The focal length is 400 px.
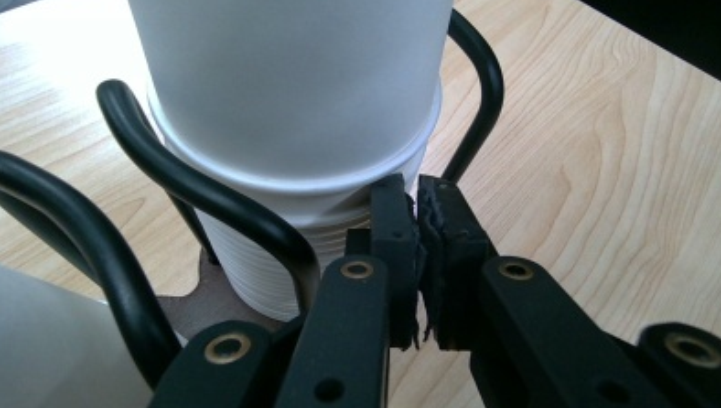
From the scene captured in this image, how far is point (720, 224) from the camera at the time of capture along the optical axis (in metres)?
0.25

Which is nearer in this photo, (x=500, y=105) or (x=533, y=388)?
(x=533, y=388)

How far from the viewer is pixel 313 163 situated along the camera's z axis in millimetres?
79

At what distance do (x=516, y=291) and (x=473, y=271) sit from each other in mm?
14

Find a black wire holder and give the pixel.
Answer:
[211, 198]

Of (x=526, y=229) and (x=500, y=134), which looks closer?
(x=526, y=229)

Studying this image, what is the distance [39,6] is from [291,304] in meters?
0.29

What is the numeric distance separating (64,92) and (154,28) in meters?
0.23

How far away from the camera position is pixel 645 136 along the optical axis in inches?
11.25

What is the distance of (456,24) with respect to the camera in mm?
106

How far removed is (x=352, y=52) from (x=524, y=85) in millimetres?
276

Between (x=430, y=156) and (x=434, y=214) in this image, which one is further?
(x=430, y=156)

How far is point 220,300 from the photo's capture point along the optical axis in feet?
0.59

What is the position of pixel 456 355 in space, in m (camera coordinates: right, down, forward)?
(0.047, 0.074, 0.191)

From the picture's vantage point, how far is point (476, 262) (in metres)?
0.08

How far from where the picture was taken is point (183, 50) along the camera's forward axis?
6.5 cm

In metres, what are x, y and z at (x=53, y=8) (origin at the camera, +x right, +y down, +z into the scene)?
(-0.215, -0.137, 0.283)

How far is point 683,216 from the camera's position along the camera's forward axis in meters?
0.25
